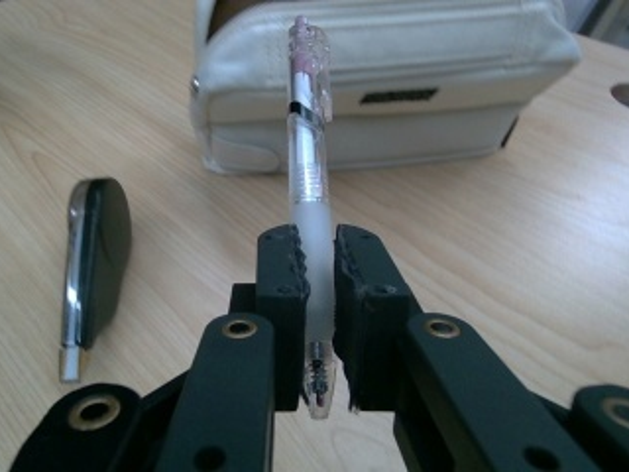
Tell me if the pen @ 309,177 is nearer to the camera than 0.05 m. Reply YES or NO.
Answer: NO
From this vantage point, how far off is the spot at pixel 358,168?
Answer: 0.289 m
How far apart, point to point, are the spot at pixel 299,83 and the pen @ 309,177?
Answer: 0.047 m
